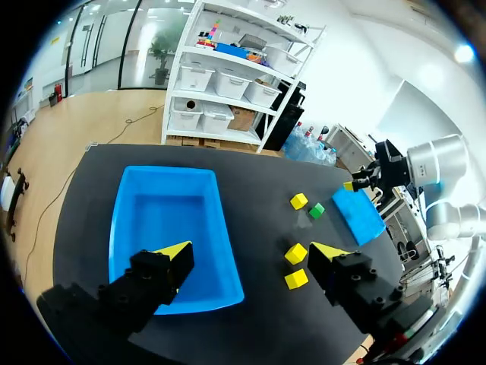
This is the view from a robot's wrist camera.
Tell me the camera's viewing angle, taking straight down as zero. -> About 48 deg
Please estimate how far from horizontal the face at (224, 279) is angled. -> About 85 deg
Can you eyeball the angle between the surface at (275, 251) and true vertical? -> About 90 deg
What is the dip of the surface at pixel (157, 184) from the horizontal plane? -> About 87 deg
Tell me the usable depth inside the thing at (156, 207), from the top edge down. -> About 6.5 cm
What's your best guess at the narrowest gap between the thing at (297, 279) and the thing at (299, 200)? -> About 18.0 cm
